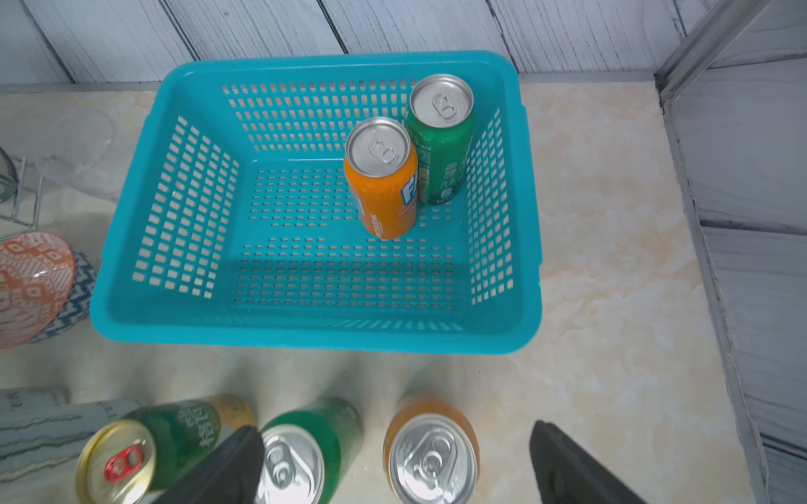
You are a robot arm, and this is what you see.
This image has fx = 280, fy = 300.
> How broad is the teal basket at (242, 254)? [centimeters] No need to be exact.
35 centimeters.
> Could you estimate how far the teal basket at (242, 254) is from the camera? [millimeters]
339 millimeters.
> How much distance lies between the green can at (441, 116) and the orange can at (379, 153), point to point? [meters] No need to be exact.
0.06 meters.
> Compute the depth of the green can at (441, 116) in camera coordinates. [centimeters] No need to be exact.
24 centimeters.
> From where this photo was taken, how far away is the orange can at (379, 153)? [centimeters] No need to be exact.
23 centimeters.
